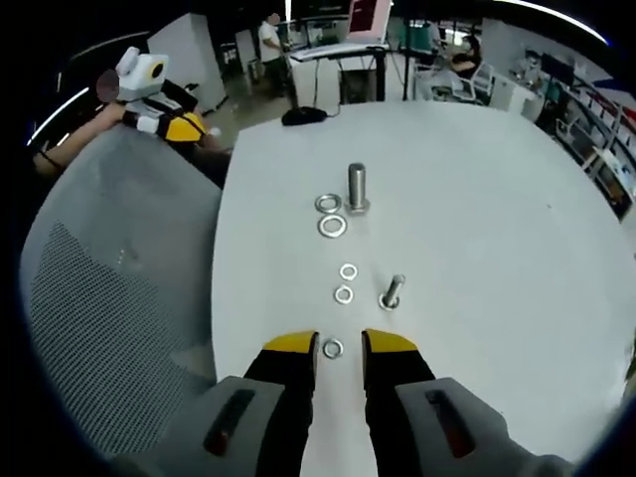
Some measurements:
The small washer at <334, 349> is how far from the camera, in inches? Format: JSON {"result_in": 6.9}
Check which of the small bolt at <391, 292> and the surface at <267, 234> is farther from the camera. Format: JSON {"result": "surface at <267, 234>"}
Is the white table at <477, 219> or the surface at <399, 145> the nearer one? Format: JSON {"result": "white table at <477, 219>"}
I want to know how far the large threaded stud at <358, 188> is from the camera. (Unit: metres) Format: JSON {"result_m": 0.233}
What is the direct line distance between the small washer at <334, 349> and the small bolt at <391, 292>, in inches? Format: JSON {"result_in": 3.0}
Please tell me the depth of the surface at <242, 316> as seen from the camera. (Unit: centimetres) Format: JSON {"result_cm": 20.1}
